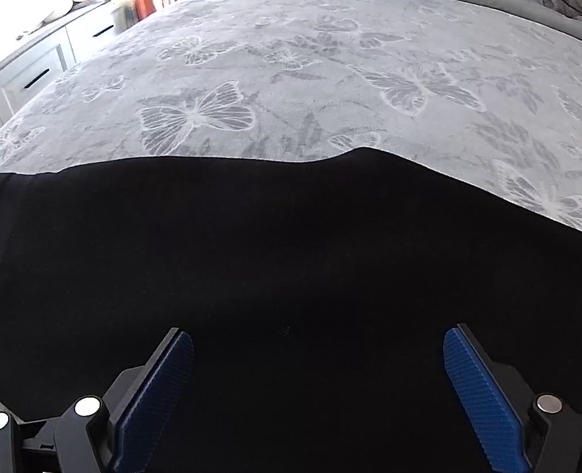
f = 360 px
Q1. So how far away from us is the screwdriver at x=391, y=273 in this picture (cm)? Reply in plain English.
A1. The camera can't see the screwdriver from here.

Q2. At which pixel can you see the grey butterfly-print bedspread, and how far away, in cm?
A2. x=376, y=79, 38.3 cm

